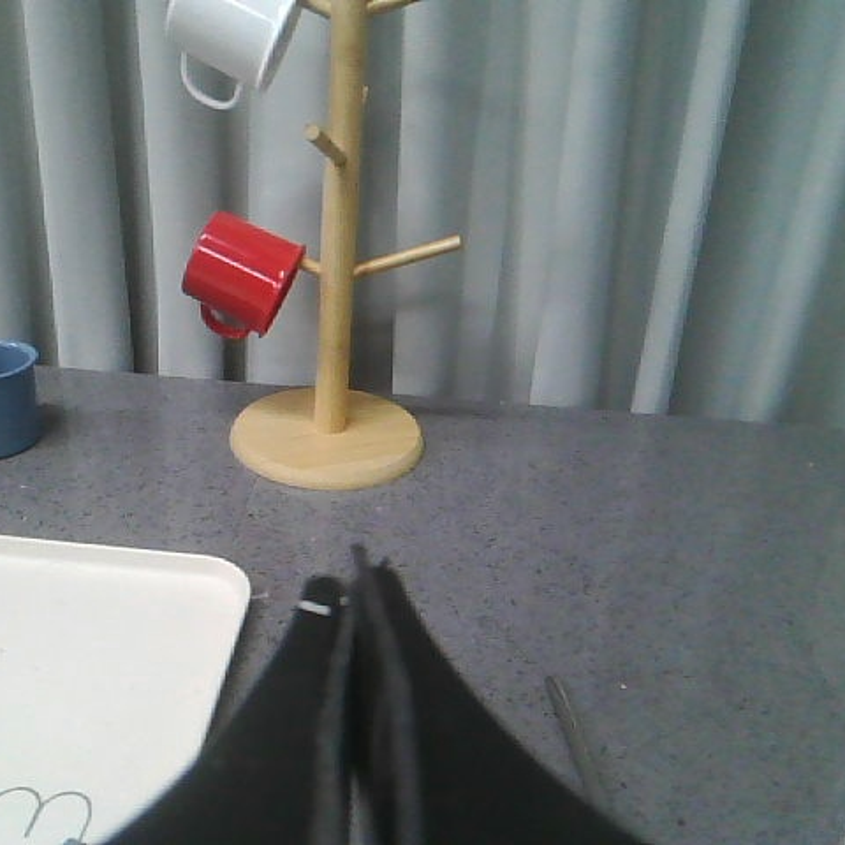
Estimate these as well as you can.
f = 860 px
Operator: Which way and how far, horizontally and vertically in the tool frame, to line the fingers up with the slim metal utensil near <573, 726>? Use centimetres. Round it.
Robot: right: 11 cm, then down: 23 cm
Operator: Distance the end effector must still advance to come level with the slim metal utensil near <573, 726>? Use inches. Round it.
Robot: 10 in
